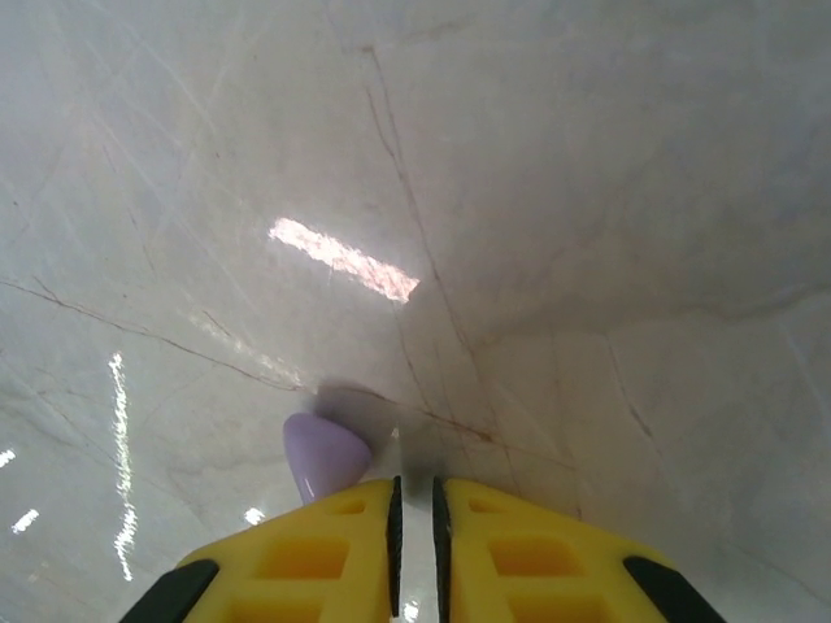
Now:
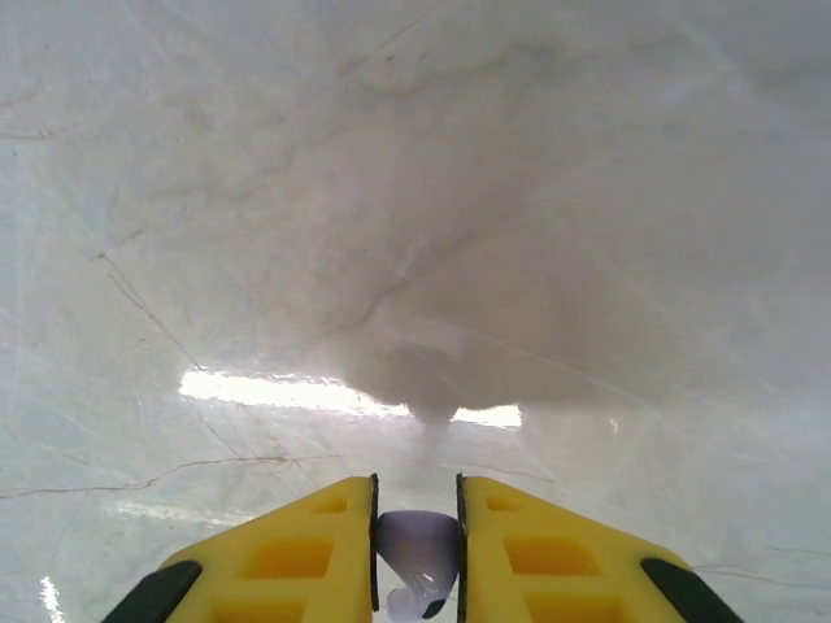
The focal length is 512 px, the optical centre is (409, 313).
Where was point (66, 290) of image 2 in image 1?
[290, 90]
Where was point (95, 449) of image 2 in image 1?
[244, 322]
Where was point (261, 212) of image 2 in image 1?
[701, 60]
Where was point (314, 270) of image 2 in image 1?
[730, 202]
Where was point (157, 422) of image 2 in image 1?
[339, 324]
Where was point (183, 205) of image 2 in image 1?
[557, 1]
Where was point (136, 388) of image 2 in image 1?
[331, 270]
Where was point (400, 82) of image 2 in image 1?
out of view
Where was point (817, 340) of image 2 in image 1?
out of view
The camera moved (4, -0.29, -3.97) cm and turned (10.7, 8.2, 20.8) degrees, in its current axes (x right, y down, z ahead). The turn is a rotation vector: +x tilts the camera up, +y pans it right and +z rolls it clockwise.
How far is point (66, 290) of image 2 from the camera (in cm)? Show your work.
In image 1: (290, 90)
Lens distortion: small
Without the rotation = (290, 90) rotated by (-10.7, -8.2, -20.8) degrees = (164, 254)
Shift in x = 164 - 66 = 98 px
Pixels from centre = 164 - 409 = -245 px
Depth = (focal length · move right - pixels from centre · move ahead) / shift = (512 · 4 - (-245) · (-3.97)) / 98 = (2048 - 972.65) / 98 = 1075.35 / 98 = 11.0 cm
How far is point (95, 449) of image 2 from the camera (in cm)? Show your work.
In image 1: (244, 322)
Lens distortion: small
Without the rotation = (244, 322) rotated by (-10.7, -8.2, -20.8) degrees = (187, 499)
Shift in x = 187 - 95 = 92 px
Pixels from centre = 187 - 409 = -222 px
Depth = (focal length · move right - pixels from centre · move ahead) / shift = (512 · 4 - (-222) · (-3.97)) / 92 = (2048 - 881.34) / 92 = 1166.66 / 92 = 12.7 cm
